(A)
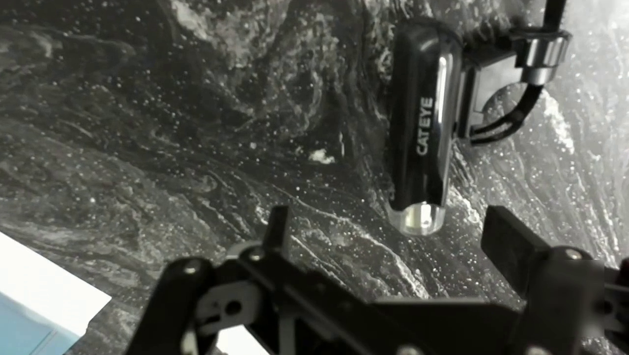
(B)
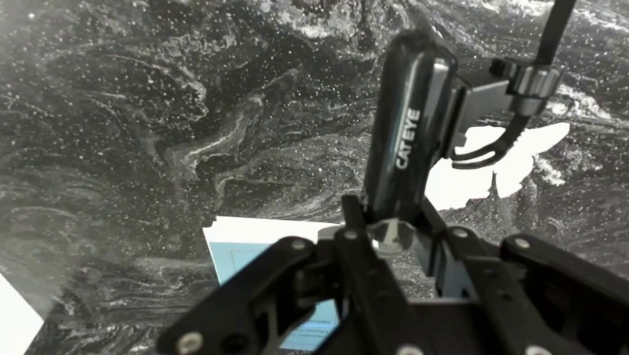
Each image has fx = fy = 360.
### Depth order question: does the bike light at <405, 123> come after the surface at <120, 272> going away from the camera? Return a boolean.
false

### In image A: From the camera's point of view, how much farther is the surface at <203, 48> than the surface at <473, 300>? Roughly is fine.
6 centimetres

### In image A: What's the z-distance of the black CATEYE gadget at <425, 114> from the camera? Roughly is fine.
13 centimetres

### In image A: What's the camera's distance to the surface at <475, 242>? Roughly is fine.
20 centimetres

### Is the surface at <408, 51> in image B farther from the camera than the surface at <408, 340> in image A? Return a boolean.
true

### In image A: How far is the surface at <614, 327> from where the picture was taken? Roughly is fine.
11 centimetres

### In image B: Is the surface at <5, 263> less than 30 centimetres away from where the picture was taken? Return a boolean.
false

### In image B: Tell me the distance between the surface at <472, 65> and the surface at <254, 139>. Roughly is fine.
18 centimetres

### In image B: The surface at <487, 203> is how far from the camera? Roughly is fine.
35 centimetres

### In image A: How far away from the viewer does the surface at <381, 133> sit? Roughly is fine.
17 centimetres

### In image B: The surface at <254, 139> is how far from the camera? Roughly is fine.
31 centimetres

